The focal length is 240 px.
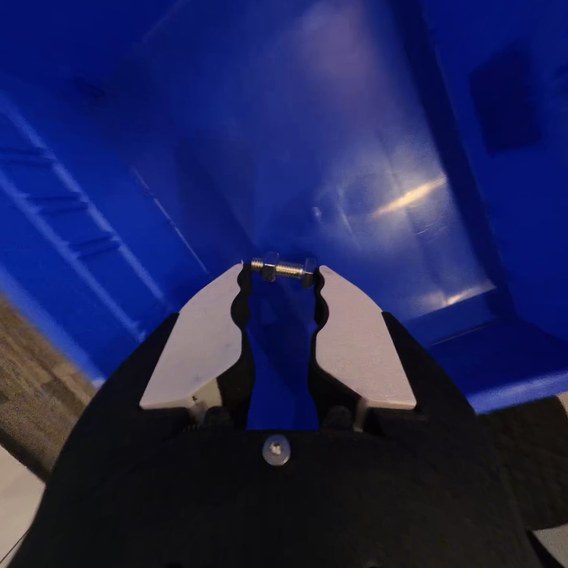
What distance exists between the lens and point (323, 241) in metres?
0.165

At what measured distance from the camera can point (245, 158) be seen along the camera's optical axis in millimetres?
151

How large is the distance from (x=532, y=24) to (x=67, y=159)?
0.659 feet

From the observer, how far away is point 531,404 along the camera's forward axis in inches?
6.72

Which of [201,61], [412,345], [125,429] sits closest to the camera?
[125,429]

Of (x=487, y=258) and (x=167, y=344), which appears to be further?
(x=487, y=258)

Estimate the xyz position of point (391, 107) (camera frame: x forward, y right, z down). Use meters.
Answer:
(0.133, 0.060, -0.099)

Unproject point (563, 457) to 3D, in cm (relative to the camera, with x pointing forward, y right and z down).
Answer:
(18.1, 21.2, 13.2)

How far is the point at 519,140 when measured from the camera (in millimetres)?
105

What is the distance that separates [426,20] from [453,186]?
0.267 ft

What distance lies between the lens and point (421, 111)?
5.18 inches

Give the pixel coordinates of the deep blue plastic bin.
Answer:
(307, 138)

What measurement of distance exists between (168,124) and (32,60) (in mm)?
59

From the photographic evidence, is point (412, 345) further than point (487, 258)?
No

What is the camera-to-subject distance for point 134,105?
14.6 centimetres

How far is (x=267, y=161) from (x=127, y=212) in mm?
90

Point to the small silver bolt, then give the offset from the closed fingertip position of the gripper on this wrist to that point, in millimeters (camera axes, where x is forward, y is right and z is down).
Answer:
[284,270], offset (-9, 1, 1)

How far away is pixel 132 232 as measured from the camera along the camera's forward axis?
0.138m

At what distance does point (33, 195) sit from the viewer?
0.102 m
